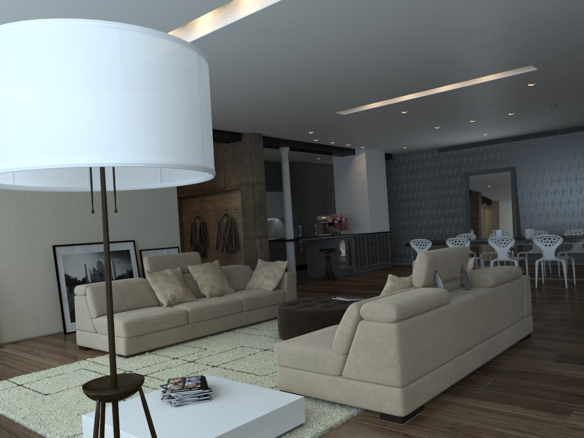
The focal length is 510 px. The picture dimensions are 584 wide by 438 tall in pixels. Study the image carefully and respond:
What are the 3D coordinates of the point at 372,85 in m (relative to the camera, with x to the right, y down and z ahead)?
(1.07, -1.77, 6.73)

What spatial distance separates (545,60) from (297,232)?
859 centimetres

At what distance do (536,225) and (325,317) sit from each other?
8.53 m

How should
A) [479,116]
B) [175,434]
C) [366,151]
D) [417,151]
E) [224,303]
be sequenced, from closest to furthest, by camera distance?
[175,434] < [224,303] < [479,116] < [366,151] < [417,151]

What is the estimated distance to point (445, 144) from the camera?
1249 centimetres

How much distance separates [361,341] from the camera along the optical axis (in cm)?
307

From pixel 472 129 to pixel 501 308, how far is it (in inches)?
283

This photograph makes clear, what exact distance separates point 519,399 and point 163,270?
4.07 metres

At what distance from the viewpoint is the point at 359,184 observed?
41.0ft

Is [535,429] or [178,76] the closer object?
[178,76]

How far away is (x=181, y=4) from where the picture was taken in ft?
13.2

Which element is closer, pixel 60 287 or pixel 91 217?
pixel 60 287

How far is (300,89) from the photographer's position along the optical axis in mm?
6681

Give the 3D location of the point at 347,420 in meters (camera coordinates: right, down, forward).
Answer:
(0.34, 1.21, 3.05)

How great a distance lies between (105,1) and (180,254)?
3.20 metres

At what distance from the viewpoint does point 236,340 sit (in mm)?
5340

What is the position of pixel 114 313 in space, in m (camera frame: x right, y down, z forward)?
(-1.87, 1.00, 5.34)

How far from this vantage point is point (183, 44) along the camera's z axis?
142cm

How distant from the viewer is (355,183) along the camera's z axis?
12573 millimetres

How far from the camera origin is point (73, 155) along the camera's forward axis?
4.07ft

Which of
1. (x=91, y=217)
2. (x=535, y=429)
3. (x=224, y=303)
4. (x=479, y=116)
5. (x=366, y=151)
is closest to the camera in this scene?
(x=535, y=429)

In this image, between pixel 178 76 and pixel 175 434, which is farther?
pixel 175 434

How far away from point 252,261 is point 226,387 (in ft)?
20.7
